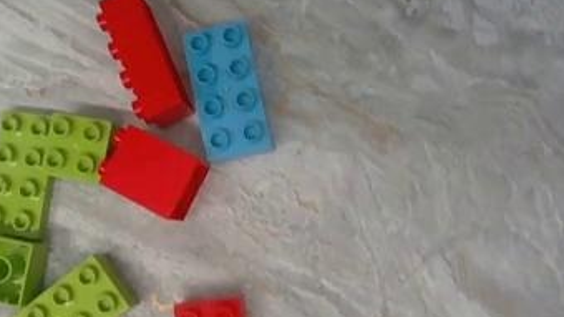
<question>If this photo were mirrored by mistake, on which side of the red lego near x=125, y=19 would the light blue brick near x=233, y=117 appear, right or left?</question>
<answer>Left</answer>
<question>If I exchange the positions of the red lego near x=125, y=19 and the light blue brick near x=233, y=117, which way does the light blue brick near x=233, y=117 travel in this photo, right or left?</question>
<answer>Left</answer>
<question>Taking the top-left corner as the origin, which would have the minimum y pixel coordinate, the light blue brick near x=233, y=117 or the red lego near x=125, y=19?</question>
<answer>The red lego</answer>
